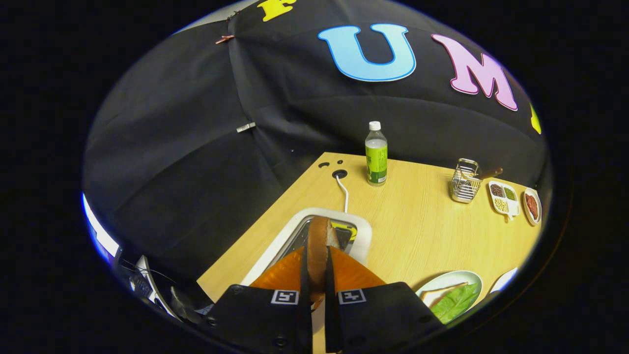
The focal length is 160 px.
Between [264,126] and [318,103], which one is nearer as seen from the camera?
[318,103]

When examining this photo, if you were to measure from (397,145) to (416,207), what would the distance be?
0.298 metres

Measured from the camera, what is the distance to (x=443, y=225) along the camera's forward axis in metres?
0.291

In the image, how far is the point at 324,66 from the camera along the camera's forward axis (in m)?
0.436

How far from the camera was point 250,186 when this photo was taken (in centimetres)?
80.4

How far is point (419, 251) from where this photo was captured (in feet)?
0.854

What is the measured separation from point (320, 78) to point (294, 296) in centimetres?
66.7

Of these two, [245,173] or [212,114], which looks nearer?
[212,114]

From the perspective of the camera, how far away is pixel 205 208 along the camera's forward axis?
61.3 centimetres

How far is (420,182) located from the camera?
1.431 feet

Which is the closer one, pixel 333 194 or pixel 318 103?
pixel 333 194

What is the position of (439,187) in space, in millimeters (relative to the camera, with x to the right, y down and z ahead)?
(371, 14, 396)

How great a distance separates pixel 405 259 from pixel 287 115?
74.6cm

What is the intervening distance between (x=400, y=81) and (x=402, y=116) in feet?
0.484

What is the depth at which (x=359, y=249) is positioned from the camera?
0.162 m

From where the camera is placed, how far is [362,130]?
0.572 meters

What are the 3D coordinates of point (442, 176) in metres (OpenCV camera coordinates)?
(0.417, -0.027, 0.431)
